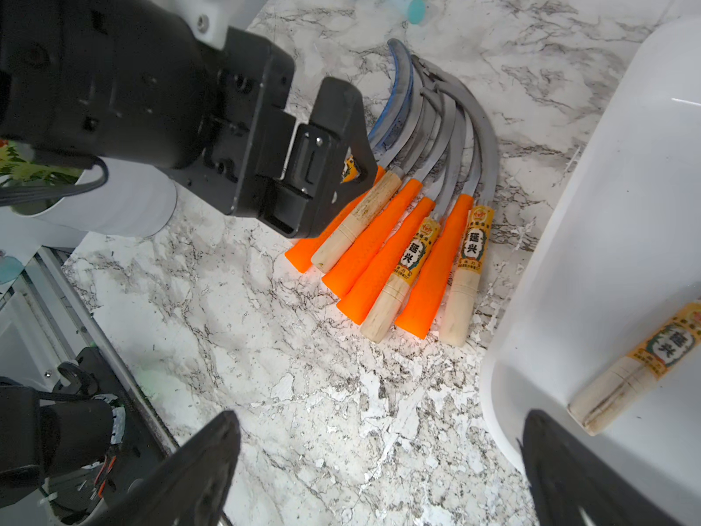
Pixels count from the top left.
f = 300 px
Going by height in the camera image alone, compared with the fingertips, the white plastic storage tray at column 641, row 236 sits higher.
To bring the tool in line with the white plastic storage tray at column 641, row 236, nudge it right.
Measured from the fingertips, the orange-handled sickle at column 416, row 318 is 18.8 cm away.
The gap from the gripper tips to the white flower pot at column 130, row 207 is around 40.5 cm.
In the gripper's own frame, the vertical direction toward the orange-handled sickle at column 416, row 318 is down.
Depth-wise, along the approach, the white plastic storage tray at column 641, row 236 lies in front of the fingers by 18.1 cm.
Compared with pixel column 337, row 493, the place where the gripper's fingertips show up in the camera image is higher.
